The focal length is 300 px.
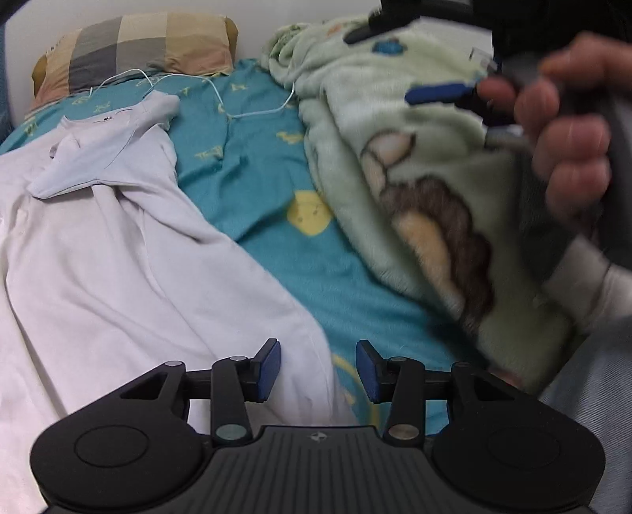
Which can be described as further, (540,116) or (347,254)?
(347,254)

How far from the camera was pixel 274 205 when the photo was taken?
0.277m

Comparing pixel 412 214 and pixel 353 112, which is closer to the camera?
pixel 412 214

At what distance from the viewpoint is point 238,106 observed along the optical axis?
492 mm

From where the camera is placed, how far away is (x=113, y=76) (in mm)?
567

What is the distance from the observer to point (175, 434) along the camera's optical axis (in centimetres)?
5.6

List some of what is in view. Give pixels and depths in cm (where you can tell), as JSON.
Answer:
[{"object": "teal bedsheet", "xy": [272, 165], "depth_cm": 35.1}, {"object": "checked pillow", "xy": [134, 47]}, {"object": "thin white cable", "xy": [258, 113]}, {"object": "white shirt", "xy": [118, 253]}, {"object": "pale green fleece blanket", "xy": [414, 170], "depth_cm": 23.8}]

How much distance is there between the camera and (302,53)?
47.6 cm

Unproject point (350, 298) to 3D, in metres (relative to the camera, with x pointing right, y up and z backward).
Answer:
(0.026, -0.018, -0.244)

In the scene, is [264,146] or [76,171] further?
[264,146]

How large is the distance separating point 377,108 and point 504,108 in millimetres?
128

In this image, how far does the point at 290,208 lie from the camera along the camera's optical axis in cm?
29.3

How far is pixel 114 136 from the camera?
0.269 meters

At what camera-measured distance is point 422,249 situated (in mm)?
237

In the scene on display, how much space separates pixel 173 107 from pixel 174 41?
1.991ft

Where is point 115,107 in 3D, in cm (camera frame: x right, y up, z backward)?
(-42.4, 35.1, -42.8)

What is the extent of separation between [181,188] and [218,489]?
28.4cm

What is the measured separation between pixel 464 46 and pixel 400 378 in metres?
0.811
